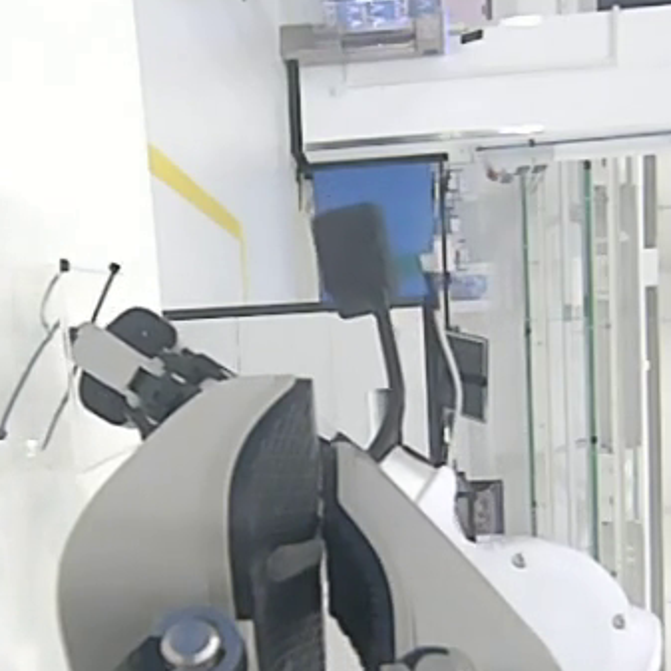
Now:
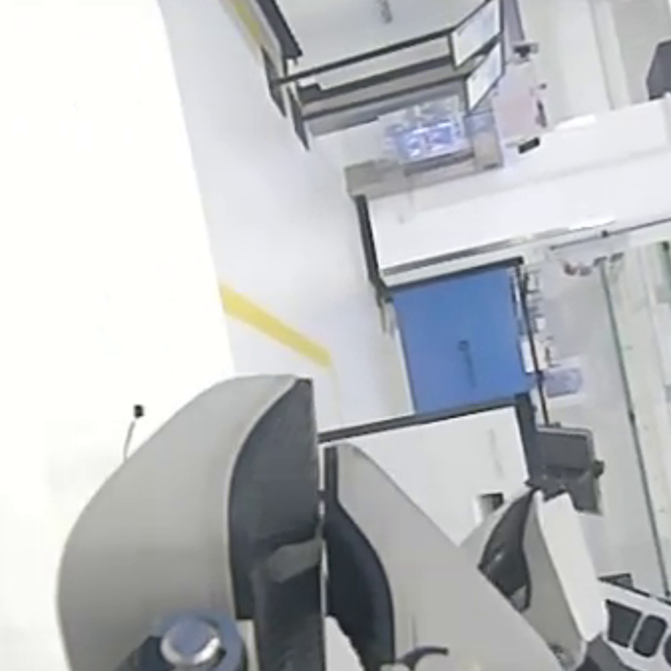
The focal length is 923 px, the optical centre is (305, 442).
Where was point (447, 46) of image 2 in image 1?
out of view
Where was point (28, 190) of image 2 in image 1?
out of view
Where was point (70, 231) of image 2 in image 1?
out of view
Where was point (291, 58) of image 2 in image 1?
out of view
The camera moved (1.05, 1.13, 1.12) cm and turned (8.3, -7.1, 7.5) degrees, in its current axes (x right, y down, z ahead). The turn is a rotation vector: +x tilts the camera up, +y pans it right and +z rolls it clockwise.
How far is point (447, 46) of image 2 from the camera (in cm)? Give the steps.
Match in image 1: out of view, so can't triangulate
Depth by eye ≈ 330.4 cm
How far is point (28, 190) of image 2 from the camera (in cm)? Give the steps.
Match in image 1: out of view, so can't triangulate
Depth by eye ≈ 43.7 cm
